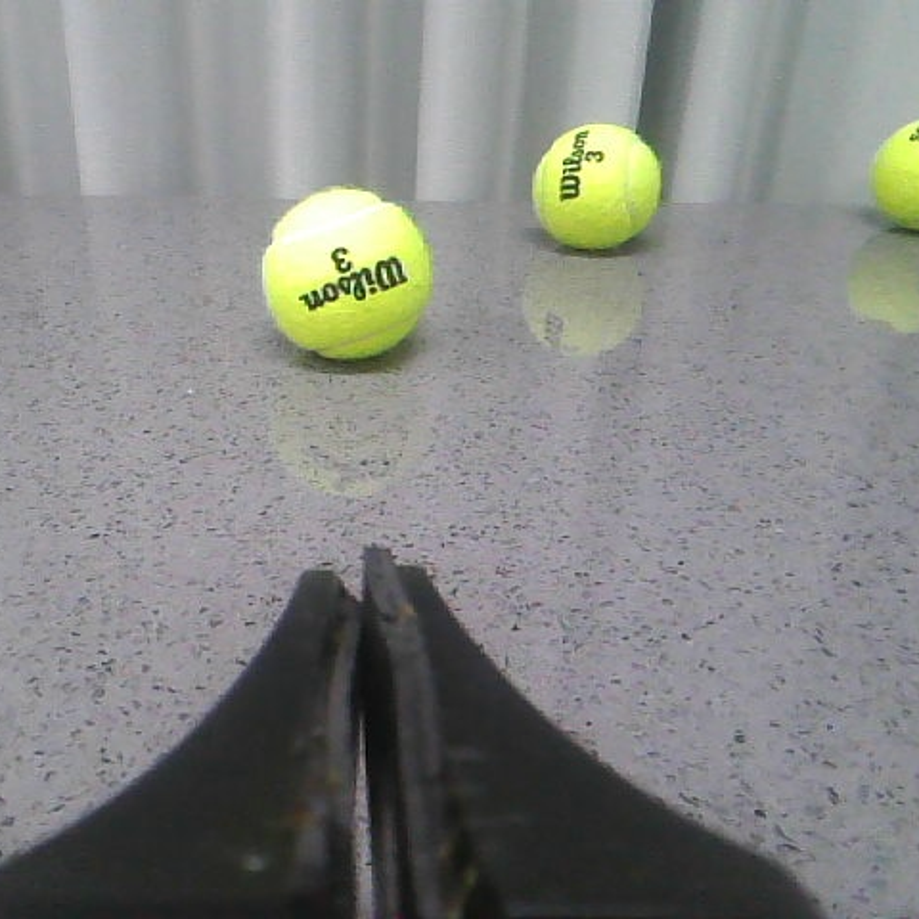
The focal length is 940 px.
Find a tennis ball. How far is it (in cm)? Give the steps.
Location: (343, 274)
Edge pixels: (347, 188), (347, 358)
Apparent size = 358 - 188 = 170 px
Actual size ≈ 6.7 cm
Distance from the camera = focal length × actual size / apparent size = 940 × 6.7 / 170 = 37.0 cm
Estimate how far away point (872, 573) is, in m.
0.256
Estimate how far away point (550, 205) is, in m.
0.513
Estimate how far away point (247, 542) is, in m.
0.267
